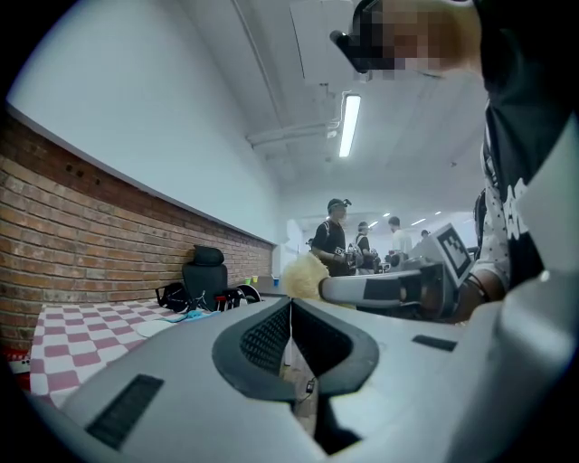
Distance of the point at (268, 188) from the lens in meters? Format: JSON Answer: {"result_m": 2.77}
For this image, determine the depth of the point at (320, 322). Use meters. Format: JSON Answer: {"result_m": 0.07}
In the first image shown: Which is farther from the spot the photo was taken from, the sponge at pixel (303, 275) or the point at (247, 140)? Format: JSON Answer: {"result": "point at (247, 140)"}
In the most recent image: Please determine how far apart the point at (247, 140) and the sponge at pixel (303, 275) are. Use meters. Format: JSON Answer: {"result_m": 2.34}
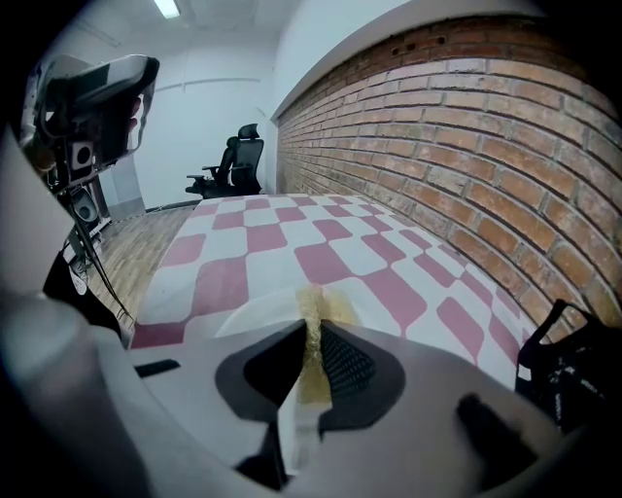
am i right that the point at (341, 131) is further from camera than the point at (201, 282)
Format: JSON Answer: {"result": true}
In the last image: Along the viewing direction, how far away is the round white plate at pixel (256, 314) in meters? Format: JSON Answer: {"result_m": 0.14}
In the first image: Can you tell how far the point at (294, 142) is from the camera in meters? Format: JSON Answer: {"result_m": 2.37}
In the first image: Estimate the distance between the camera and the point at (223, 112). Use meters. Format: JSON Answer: {"result_m": 1.22}
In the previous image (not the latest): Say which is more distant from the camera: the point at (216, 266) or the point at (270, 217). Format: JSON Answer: {"result": "point at (270, 217)"}
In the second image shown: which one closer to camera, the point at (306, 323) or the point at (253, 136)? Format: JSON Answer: {"result": "point at (306, 323)"}
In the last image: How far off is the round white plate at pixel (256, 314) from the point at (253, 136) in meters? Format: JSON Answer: {"result_m": 2.02}
